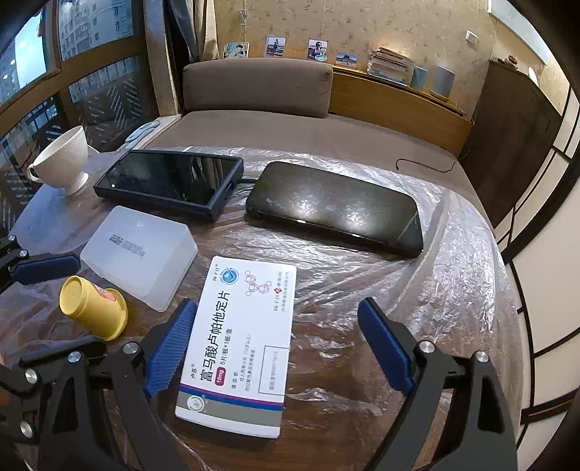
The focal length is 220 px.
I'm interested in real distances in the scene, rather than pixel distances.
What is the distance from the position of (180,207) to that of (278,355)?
0.399 ft

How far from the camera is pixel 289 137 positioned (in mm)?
938

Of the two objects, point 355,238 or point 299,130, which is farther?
point 299,130

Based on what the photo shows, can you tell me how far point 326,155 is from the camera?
2.829 feet

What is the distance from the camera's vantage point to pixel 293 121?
1048 millimetres

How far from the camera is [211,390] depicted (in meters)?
0.08

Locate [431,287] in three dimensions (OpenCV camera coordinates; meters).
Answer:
(0.109, 0.030, 0.131)

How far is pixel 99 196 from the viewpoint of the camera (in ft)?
0.56

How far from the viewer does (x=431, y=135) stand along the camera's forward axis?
41.36 inches

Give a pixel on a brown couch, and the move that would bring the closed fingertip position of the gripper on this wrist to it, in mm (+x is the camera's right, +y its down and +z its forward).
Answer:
[257, 86], offset (-120, -915, 874)

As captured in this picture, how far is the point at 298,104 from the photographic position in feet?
3.43

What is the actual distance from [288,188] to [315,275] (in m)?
0.07

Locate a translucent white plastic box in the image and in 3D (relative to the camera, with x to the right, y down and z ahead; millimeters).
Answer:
[139, 253], at (-82, 4, 114)

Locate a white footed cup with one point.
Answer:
(63,159)

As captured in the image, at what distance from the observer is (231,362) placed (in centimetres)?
9.0

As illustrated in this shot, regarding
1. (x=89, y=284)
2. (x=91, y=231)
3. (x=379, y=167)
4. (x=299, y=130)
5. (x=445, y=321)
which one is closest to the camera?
(x=89, y=284)

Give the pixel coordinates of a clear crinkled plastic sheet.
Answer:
(416, 290)

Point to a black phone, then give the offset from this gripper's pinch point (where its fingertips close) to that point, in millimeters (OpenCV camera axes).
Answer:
(334, 210), offset (39, -63, 32)

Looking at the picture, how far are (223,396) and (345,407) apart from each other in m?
0.06

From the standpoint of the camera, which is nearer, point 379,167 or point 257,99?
point 379,167

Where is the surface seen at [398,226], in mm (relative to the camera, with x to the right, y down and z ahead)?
(92, -15, 156)

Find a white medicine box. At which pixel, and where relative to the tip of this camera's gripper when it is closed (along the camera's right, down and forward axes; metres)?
(240, 341), offset (-0.019, 0.008, -0.032)

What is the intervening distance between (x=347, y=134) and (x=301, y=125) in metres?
0.24
